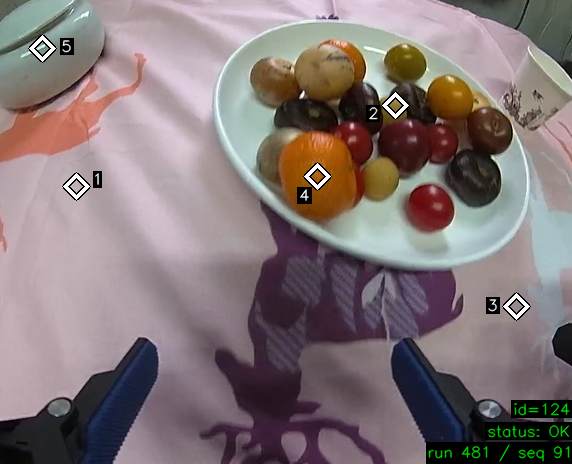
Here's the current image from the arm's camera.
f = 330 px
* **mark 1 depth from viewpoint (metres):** 0.200
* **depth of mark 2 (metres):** 0.224
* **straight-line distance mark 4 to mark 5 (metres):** 0.264
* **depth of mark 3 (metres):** 0.198
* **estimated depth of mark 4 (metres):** 0.160
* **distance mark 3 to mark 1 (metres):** 0.334
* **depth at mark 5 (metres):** 0.194
